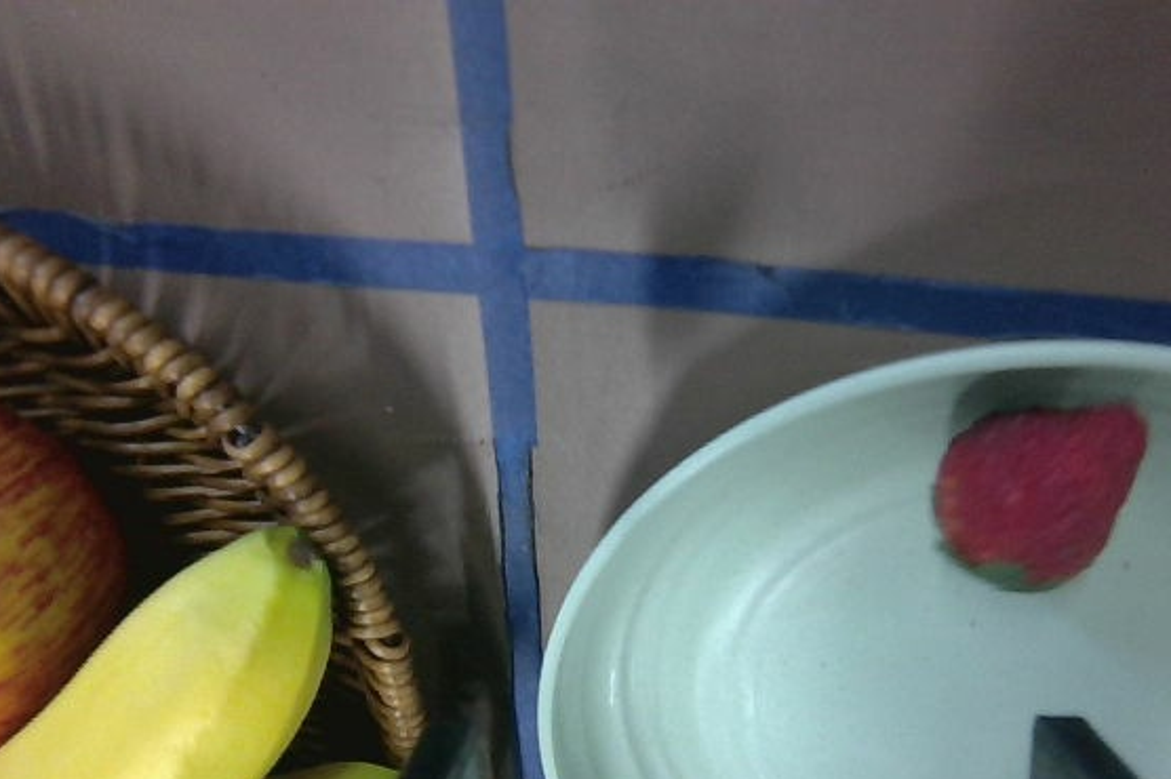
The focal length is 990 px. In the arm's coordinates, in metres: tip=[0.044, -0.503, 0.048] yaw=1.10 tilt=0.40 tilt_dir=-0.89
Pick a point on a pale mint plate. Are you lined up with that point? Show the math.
Pale mint plate: at (788, 704)
Spot straight below the gripper: (781, 575)
Error right in the image ~ 0.003 m
Error up in the image ~ -0.037 m
Image right, in the arm's axes = (cos(yaw), sin(yaw)) = (cos(1.10), sin(1.10)) = (0.454, 0.891)
Image up, in the arm's axes = (-sin(yaw), cos(yaw)) = (-0.891, 0.454)
Move = error right * image right + error up * image up = 0.003 * (0.454, 0.891) + (-0.037) * (-0.891, 0.454) = (0.034, -0.014) m
Goal = tip + move = (0.044, -0.503) + (0.034, -0.014) = (0.078, -0.517) m
Distance to move = sqrt(0.034**2 + (-0.014)**2) = 0.037 m
Lined up (within 0.02 m)? 0.037 >= 0.02, so no
